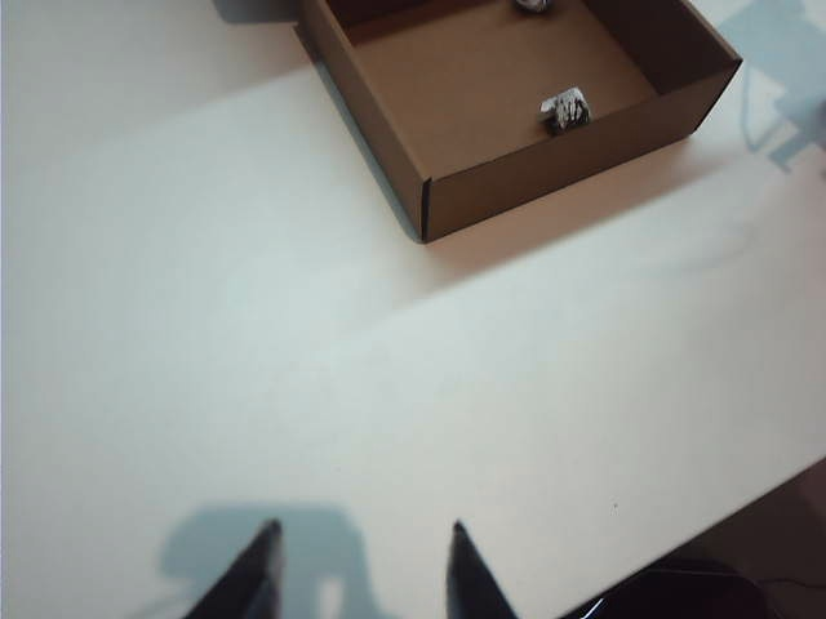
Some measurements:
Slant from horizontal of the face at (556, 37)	0 degrees
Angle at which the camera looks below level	67 degrees
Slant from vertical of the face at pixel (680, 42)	1 degree
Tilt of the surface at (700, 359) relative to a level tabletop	0 degrees
